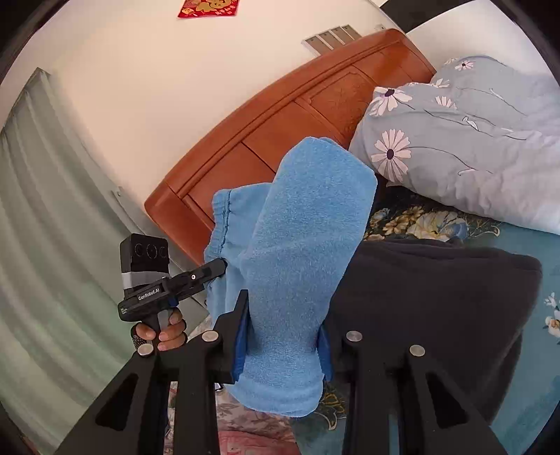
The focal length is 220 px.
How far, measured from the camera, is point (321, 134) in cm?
69.2

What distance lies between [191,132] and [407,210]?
2.795 feet

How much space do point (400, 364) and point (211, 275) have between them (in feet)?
0.658

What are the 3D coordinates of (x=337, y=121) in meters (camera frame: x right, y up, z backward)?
(0.217, 0.445, -0.692)

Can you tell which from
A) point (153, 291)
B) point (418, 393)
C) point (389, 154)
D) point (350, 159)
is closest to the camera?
point (418, 393)

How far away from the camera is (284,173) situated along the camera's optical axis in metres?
0.103

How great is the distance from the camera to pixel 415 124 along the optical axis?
1.552ft

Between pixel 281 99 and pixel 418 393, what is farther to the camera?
pixel 281 99

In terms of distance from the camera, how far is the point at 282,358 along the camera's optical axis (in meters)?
0.097

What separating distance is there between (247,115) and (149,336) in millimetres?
728

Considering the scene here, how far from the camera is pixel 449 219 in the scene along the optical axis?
44.0 cm

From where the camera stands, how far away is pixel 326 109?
686 millimetres

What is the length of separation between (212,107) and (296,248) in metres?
0.886

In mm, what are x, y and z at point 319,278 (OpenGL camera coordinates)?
(18, -17, -95)

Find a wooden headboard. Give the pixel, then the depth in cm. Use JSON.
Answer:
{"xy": [280, 119], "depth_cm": 67.7}

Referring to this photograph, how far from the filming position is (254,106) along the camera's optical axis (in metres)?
0.667

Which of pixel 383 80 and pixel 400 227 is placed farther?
pixel 383 80

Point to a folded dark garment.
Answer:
(430, 308)

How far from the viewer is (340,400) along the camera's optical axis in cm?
32.7
